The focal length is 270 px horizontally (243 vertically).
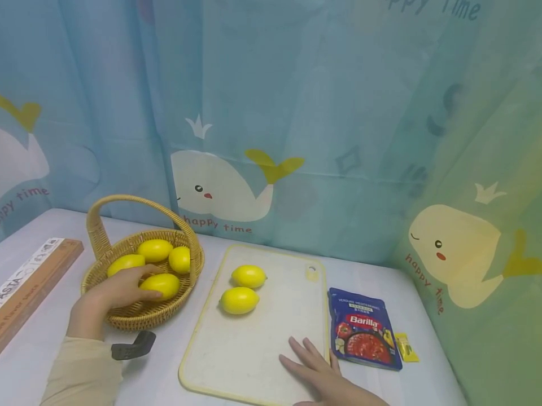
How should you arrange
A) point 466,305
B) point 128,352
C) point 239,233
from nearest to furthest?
point 128,352 → point 466,305 → point 239,233

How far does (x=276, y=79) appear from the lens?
1.442 feet

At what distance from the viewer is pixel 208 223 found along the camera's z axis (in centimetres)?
71.5

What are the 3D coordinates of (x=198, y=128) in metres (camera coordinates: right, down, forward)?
(-0.138, -0.158, 0.508)

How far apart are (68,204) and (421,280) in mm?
983

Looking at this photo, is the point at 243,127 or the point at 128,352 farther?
the point at 243,127

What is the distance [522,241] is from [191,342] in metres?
0.607

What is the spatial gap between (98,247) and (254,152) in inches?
14.45

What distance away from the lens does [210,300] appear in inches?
22.22

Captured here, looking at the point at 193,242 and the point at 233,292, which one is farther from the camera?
the point at 233,292

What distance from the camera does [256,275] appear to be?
0.597 m

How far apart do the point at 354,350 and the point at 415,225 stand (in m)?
0.356

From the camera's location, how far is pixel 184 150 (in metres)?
0.551

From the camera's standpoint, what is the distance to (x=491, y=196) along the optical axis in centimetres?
50.0

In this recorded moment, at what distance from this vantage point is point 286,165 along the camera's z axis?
542mm

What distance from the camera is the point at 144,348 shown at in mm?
400

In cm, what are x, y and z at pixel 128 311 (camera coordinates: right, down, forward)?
(-27.4, 23.2, 51.5)

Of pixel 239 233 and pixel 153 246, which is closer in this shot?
pixel 153 246

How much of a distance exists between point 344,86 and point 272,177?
0.231 m

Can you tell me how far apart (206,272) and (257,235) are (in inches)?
6.57

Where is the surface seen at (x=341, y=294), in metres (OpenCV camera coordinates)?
(0.162, 0.237, 0.624)

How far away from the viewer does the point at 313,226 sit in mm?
665

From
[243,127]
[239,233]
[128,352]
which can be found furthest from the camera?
[239,233]
